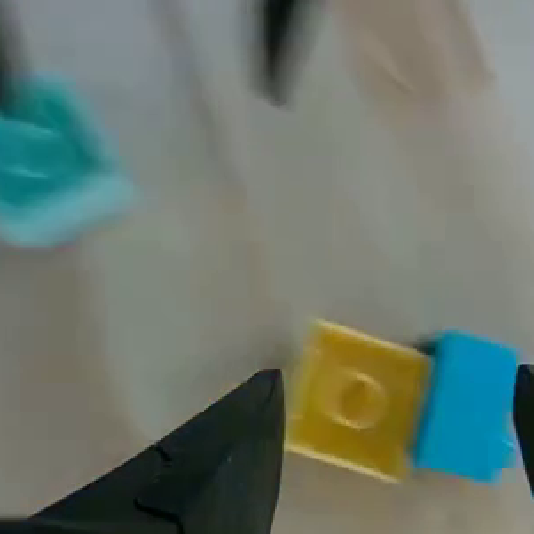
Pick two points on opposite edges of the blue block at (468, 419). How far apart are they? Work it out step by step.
Real span ≈ 3.2 cm
Opposite edges: (462, 476), (478, 337)
Span in pixels = √((478 - 462)² + (476 - 337)²) = 140 px
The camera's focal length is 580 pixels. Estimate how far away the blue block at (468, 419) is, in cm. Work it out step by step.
Depth = focal length · real span / span in pixels = 580 · 3.2 / 140 = 13.3 cm
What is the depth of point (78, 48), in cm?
16.7
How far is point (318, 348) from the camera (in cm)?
14.1
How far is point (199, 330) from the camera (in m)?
0.159
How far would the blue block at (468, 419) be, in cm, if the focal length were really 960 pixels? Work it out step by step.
Depth = focal length · real span / span in pixels = 960 · 3.2 / 140 = 21.9 cm
